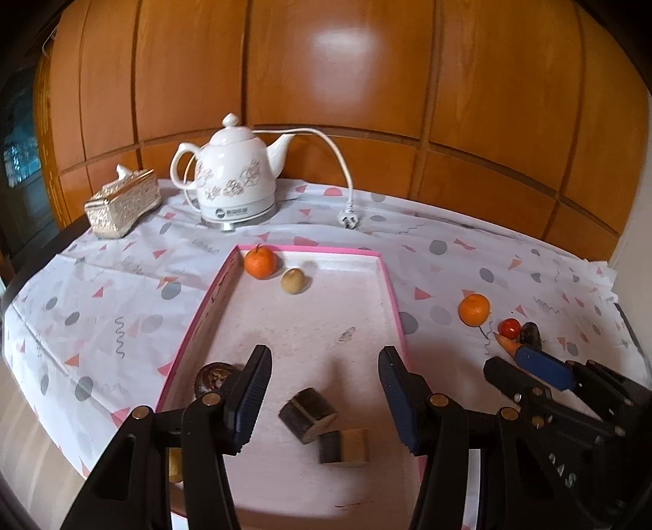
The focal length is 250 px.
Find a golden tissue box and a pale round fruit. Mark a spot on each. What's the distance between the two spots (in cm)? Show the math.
Golden tissue box: at (123, 201), depth ≈ 37.0 cm
Pale round fruit: at (293, 280), depth ≈ 27.3 cm
Offset in the image plane ≈ 41.2 cm
Depth offset = 37.0 - 27.3 = 9.7 cm
Total distance = √(offset in the image plane² + depth offset²) = √(41.2² + 9.7²) = 42.3 cm
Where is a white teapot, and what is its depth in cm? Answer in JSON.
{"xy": [236, 170], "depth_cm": 34.9}
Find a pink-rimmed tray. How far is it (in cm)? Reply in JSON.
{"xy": [324, 335], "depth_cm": 23.9}
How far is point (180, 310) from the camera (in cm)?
25.5
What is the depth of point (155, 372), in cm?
19.0
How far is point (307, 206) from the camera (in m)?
0.47
